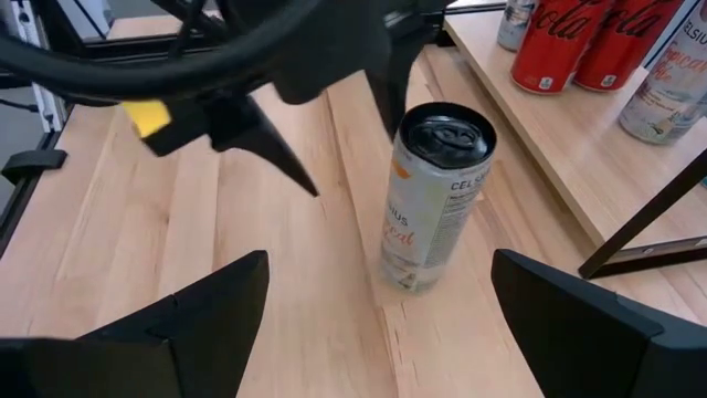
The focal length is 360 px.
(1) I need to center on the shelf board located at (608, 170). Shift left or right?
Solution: right
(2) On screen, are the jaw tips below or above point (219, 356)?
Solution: above
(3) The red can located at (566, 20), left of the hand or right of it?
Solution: right
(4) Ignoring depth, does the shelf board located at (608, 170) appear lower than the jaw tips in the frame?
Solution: no
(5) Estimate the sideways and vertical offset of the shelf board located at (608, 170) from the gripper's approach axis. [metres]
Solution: right 0.231 metres, then down 0.035 metres
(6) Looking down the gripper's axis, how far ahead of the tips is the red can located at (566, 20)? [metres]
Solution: 0.278 metres
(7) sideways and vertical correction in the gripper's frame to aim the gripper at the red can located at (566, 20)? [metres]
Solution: right 0.194 metres, then up 0.098 metres
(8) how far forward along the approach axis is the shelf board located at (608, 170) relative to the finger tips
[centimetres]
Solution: 22.5 centimetres
